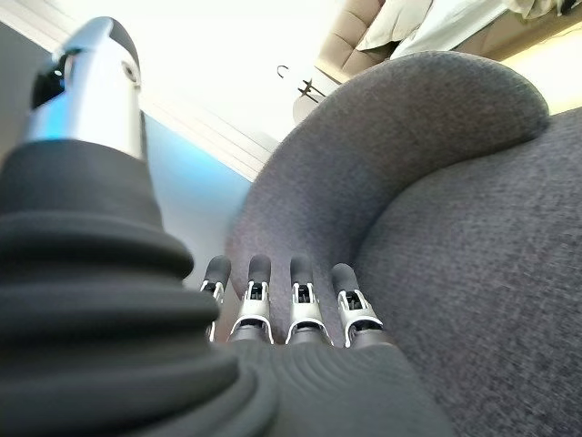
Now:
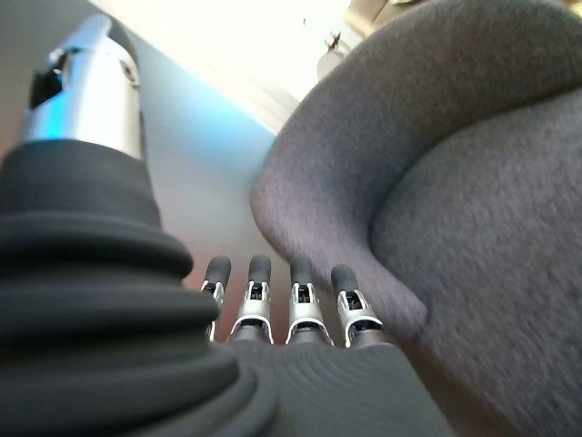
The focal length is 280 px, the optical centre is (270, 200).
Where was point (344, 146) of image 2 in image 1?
[317, 192]
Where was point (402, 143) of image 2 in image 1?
[372, 189]
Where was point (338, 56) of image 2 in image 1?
[312, 100]
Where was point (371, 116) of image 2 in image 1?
[341, 164]
